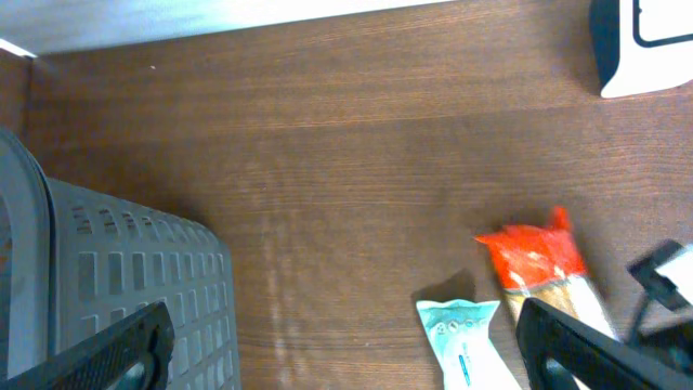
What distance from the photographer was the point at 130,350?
77mm

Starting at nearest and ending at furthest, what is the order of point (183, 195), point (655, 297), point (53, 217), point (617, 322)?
point (53, 217) < point (655, 297) < point (617, 322) < point (183, 195)

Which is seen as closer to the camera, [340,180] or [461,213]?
[461,213]

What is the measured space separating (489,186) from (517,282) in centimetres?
10.9

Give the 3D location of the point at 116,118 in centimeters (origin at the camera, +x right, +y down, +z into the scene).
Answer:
(-33.4, -11.1, 50.2)

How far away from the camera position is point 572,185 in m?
0.387

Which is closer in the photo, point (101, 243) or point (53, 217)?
point (53, 217)

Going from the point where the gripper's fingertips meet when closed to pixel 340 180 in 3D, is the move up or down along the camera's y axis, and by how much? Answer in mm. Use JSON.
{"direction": "up", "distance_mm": 53}

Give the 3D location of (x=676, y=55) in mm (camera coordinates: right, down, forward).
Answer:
(310, -132, 329)

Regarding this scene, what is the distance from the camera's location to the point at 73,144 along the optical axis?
20.04 inches

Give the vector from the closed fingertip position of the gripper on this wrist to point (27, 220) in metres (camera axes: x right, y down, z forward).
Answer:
(-0.154, -0.022, 0.073)

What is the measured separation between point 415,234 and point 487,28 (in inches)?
10.47

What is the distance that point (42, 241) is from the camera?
6.77 inches

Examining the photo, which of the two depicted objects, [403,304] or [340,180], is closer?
[403,304]

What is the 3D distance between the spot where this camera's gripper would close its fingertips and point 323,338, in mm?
344

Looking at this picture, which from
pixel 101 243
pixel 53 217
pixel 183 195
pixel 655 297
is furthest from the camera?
pixel 183 195

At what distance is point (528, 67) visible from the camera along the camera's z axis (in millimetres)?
411

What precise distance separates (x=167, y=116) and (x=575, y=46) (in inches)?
20.78

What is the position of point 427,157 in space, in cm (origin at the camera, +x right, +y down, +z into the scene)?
(9.4, -4.5, 41.8)

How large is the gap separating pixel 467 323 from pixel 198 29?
1.676 ft

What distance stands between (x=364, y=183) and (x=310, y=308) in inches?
6.39

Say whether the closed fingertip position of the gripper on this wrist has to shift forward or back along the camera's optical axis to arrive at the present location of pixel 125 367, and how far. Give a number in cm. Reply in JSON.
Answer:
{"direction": "back", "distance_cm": 2.0}

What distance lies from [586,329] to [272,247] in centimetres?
39.2

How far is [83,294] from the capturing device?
201 millimetres

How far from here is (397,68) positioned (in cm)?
43.9

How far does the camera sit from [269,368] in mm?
417

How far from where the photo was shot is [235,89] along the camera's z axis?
1.560 ft
